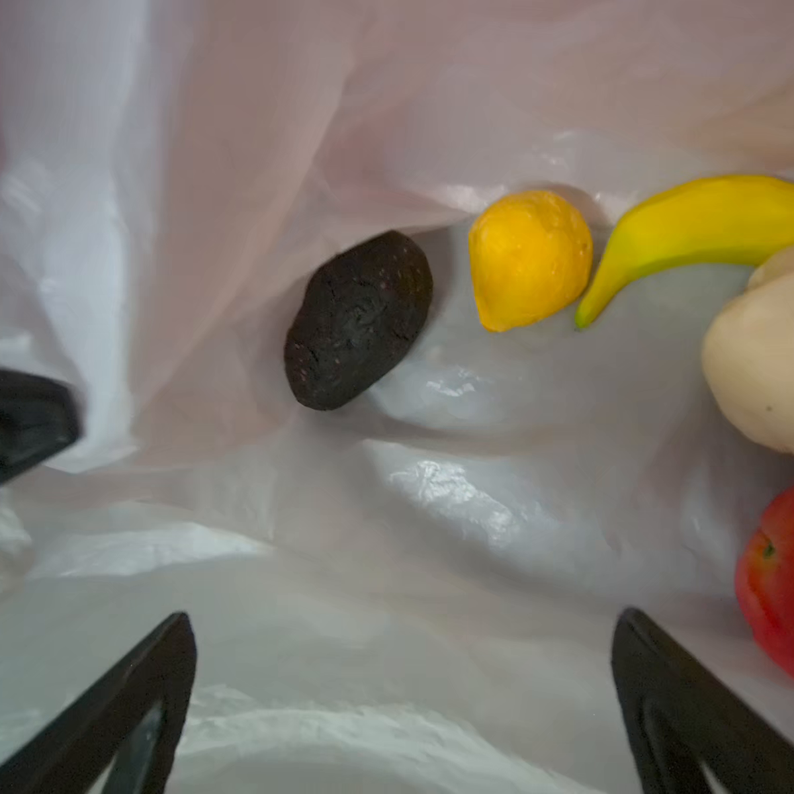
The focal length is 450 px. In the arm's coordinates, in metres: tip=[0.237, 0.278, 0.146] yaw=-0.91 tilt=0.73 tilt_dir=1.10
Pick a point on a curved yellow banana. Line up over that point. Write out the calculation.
Curved yellow banana: at (732, 219)
Spot straight below the gripper: (495, 552)
Gap right in the picture ~ 0.102 m
Gap up in the picture ~ 0.127 m
Picture right, in the arm's axes = (cos(yaw), sin(yaw)) = (cos(-0.91), sin(-0.91)) = (0.614, -0.790)
Picture up, in the arm's axes = (-sin(yaw), cos(yaw)) = (0.790, 0.614)
Move = gap right * picture right + gap up * picture up = 0.102 * (0.614, -0.790) + 0.127 * (0.790, 0.614) = (0.163, -0.003) m
Target = tip + move = (0.237, 0.278) + (0.163, -0.003) = (0.400, 0.275) m
Length of the move = sqrt(0.163**2 + (-0.003)**2) = 0.163 m
Already lined up (within 0.02 m)? 0.163 >= 0.02, so no
